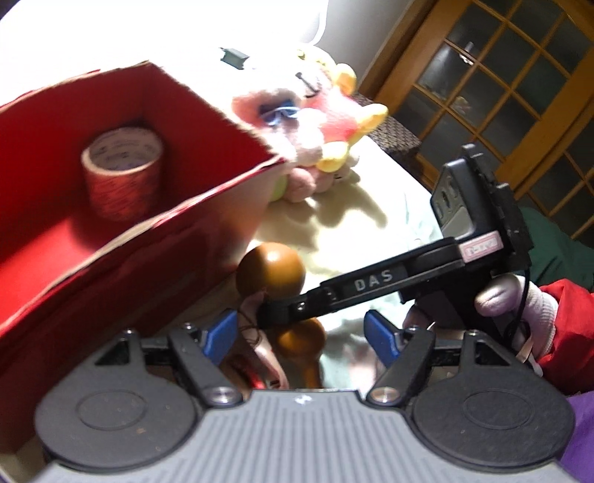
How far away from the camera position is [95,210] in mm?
215

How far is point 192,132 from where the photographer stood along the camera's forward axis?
0.207m

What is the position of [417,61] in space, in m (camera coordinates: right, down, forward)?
(0.649, -1.077, 1.242)

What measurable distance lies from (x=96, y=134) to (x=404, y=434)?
0.318 m

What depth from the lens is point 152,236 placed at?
0.353ft

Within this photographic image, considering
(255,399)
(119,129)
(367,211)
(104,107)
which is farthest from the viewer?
(367,211)

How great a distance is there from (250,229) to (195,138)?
0.094m

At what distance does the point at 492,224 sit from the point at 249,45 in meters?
0.855

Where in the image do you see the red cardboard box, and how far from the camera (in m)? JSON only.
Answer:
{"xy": [123, 237], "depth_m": 0.093}

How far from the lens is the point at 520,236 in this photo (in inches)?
5.00

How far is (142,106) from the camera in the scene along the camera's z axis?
0.228m

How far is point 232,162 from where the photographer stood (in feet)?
0.647

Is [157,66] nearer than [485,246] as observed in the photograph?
No

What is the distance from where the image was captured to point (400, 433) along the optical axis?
4.5 centimetres

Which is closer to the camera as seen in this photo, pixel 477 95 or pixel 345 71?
pixel 345 71

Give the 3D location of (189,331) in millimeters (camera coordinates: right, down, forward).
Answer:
(-45, 33, 98)

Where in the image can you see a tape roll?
(123, 171)

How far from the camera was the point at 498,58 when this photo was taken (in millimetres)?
960

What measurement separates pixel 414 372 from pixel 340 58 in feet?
4.448
